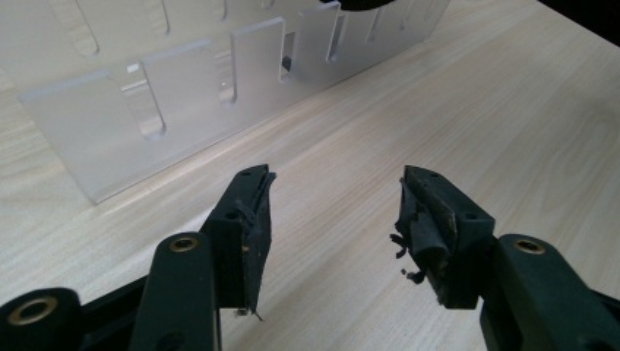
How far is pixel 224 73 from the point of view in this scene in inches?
5.77

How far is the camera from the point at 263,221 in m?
0.092

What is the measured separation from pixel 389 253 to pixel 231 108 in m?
0.112

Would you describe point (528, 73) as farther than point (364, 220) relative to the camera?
Yes

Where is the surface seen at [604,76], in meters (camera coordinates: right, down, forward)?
(0.310, -0.104, 0.332)

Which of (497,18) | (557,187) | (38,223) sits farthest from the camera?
(497,18)

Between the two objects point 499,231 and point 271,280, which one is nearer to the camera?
point 271,280

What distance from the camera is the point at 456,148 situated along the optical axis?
0.221 metres

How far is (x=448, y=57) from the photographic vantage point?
11.33 inches

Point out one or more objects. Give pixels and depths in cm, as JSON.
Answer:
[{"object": "rack", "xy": [182, 94], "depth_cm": 13.8}]

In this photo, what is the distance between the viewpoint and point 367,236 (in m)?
0.167

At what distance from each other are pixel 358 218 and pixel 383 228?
1.5cm

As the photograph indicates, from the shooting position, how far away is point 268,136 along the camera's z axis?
0.192 meters

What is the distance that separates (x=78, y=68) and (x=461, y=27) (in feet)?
1.111

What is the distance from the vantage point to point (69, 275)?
5.09 inches

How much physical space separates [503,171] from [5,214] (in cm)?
27.9

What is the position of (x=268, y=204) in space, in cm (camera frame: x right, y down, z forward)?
(-1.3, 0.9, 9.8)

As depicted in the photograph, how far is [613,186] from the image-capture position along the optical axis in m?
0.233
